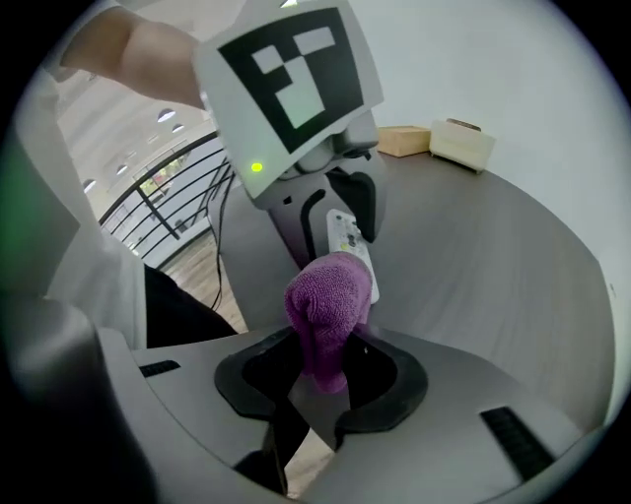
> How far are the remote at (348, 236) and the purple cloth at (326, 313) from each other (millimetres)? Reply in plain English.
120 mm
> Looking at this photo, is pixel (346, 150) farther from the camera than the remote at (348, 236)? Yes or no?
No.
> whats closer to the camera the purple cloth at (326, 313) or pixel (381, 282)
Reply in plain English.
The purple cloth at (326, 313) is closest.
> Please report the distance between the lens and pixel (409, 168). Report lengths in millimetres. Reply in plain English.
That's 346 mm.
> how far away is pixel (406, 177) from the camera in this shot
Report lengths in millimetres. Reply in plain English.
It's about 313 mm away.
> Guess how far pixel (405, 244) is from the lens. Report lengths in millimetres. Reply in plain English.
About 190 mm.
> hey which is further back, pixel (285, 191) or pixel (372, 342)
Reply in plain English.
I think pixel (285, 191).
